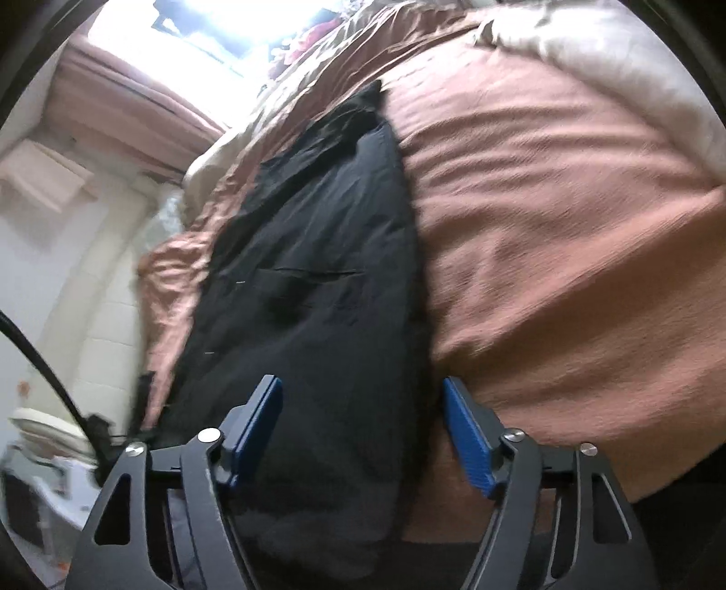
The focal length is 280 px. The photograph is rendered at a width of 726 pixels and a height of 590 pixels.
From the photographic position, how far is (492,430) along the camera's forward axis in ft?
0.27

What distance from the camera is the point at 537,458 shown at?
61 millimetres

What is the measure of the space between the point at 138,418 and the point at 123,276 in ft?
3.22

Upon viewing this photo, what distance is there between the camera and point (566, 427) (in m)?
0.09

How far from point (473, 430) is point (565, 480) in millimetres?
38

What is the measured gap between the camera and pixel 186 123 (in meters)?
1.19

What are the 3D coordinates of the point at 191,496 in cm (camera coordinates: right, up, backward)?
(-4.2, -4.7, -4.7)

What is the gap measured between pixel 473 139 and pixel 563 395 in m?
0.19

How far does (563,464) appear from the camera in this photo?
6.1 centimetres

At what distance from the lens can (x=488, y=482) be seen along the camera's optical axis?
64mm

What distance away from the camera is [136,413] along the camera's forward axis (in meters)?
0.55

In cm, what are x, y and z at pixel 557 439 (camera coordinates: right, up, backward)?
(8.0, -5.7, -8.8)

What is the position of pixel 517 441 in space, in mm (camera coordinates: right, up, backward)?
(46, -43, -70)

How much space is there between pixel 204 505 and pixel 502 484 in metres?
0.08

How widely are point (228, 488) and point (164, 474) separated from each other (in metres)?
0.02

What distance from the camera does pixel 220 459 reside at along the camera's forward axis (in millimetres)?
69

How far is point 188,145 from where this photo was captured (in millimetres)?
1302
